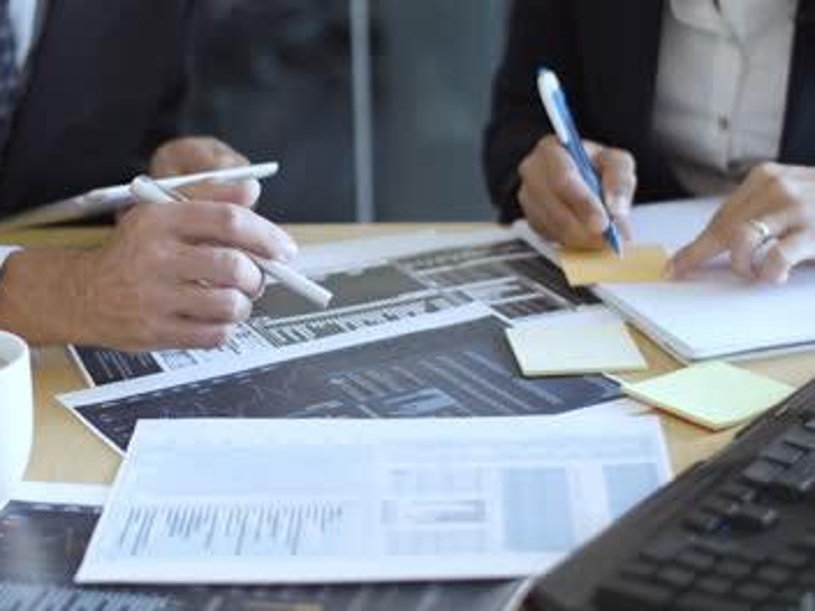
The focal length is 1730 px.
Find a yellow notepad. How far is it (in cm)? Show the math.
Location: (711, 394)
Edge pixels: (623, 389), (788, 394)
Span in pixels = sqrt((788 - 623)^2 + (394 - 389)^2) = 165 px
Real span ≈ 9.3 cm
Distance from the camera = focal length * real span / span in pixels = 1730 * 9.3 / 165 = 97.5 cm
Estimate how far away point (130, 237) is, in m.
1.049
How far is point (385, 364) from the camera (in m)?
1.049
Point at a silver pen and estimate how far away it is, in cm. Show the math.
Location: (262, 262)
Edge pixels: (135, 179), (327, 302)
Span in pixels = sqrt((327 - 135)^2 + (302 - 179)^2) = 228 px
Real span ≈ 13.5 cm
Distance from the camera = focal length * real span / span in pixels = 1730 * 13.5 / 228 = 102.4 cm
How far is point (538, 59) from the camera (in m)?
1.579
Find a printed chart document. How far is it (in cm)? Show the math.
Location: (364, 496)
Edge pixels: (105, 514), (665, 477)
Span in pixels = sqrt((665 - 105)^2 + (514 - 477)^2) = 561 px
Real span ≈ 28.9 cm
Distance from the camera = focal length * real span / span in pixels = 1730 * 28.9 / 561 = 89.1 cm
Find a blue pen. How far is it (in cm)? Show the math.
Location: (573, 142)
Edge pixels: (540, 70), (621, 253)
Span in pixels = sqrt((621 - 540)^2 + (253 - 70)^2) = 200 px
Real span ≈ 14.0 cm
Distance from the camera = focal length * real span / span in pixels = 1730 * 14.0 / 200 = 121.1 cm
